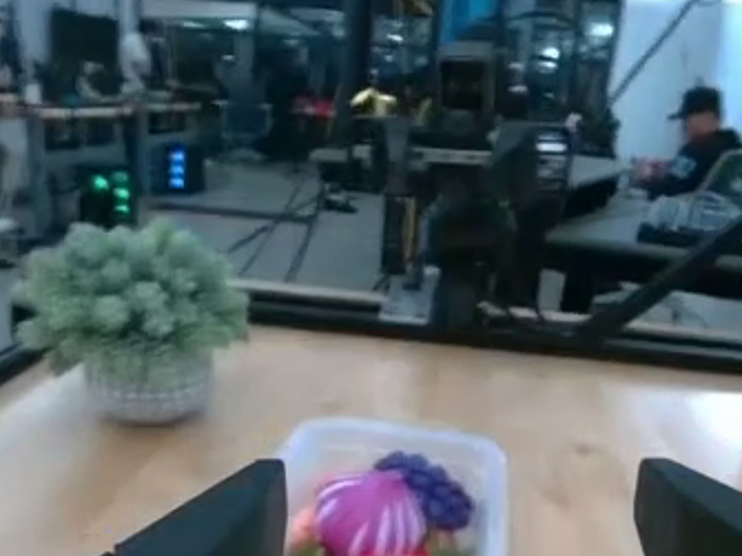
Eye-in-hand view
**what sideways move puts the gripper in line with the pink fruit at (368,510)? (Unit: cm)**
left by 2.7

**How far does the TCP still need to travel forward to reach the level of the pink fruit at (368,510)? (Unit: cm) Digits only.**
20.5

**Does the hand have to go higher or lower in its camera image to point at the pink fruit at (368,510)?**
down

